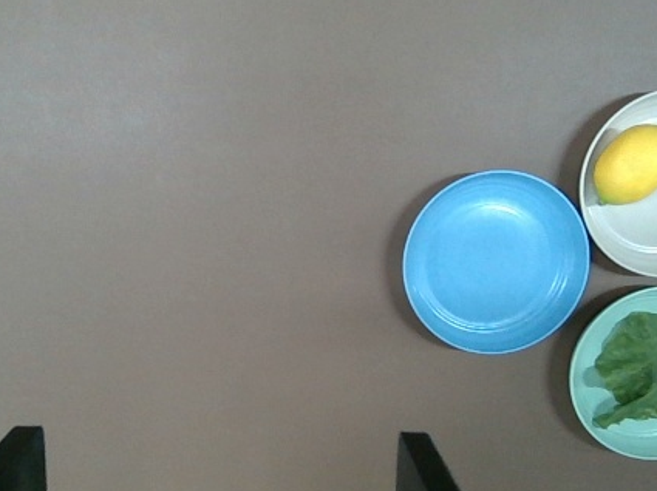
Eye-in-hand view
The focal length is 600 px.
1. Which one would be too big for the other's tight-fitting case, the blue plate at (497, 247) or the lemon?
the blue plate
2. Comparing the lemon with the blue plate at (497, 247), is it an error to call the lemon the smaller one?
no
